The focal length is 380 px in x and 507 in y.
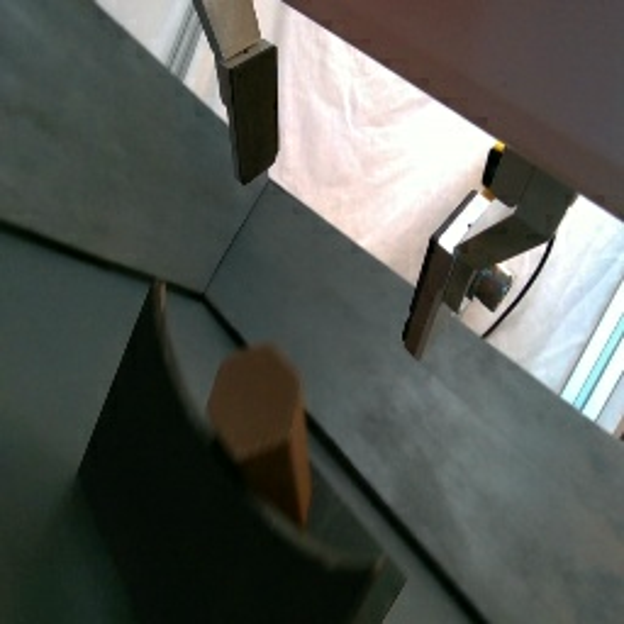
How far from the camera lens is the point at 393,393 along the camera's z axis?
381mm

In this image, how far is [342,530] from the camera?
202mm

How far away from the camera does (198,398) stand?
0.287m

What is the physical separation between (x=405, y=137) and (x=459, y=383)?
0.380 metres

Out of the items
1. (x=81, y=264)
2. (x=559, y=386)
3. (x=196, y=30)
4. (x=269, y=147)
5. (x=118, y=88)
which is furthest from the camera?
(x=196, y=30)

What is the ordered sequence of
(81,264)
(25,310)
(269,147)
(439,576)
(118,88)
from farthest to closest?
(118,88) > (81,264) > (439,576) > (25,310) > (269,147)

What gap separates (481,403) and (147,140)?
40.9 cm

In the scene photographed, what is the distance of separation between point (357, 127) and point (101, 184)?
0.468 metres

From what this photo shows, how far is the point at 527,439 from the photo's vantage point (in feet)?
1.161

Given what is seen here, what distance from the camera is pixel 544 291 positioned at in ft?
1.624

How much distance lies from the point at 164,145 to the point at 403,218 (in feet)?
1.221

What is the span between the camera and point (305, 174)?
72.3cm

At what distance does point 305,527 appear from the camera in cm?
20.4

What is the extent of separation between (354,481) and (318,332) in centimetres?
13.2

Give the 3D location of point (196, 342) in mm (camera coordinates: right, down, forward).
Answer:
(-104, 20, 365)

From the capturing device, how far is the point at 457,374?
397 millimetres

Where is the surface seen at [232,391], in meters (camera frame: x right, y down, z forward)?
(-0.024, 0.019, 0.129)

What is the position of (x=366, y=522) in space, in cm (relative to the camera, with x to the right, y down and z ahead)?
(4.9, 12.2, 29.8)

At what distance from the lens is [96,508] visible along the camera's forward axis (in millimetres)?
160

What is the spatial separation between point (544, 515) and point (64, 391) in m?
0.360

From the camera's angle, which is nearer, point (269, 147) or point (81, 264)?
point (269, 147)

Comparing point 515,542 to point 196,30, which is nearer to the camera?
point 515,542
